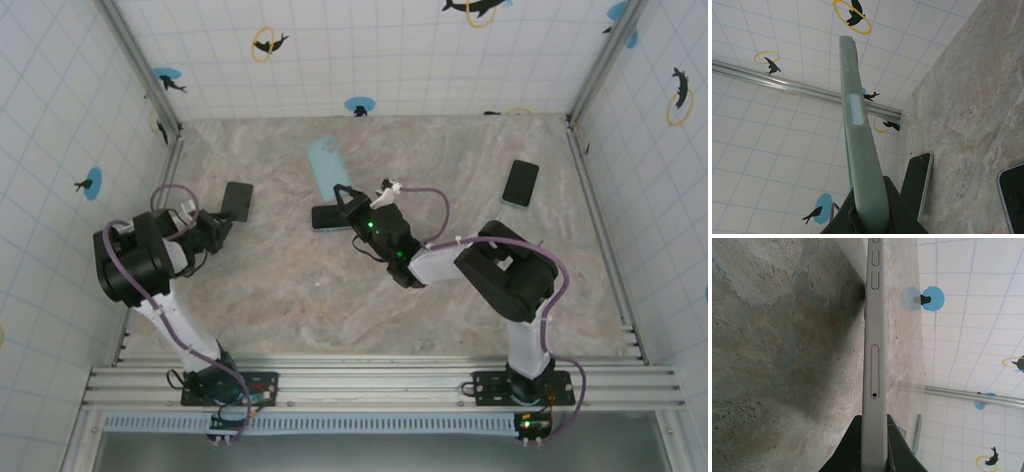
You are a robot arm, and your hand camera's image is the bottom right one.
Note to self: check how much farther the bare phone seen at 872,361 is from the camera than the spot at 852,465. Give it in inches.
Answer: 0.8
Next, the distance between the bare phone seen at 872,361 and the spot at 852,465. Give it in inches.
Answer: 1.4
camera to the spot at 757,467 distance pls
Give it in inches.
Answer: 3.1
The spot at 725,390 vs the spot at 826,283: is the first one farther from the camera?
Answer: no
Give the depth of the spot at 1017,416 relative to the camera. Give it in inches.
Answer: 35.3
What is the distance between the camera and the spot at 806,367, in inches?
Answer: 4.0
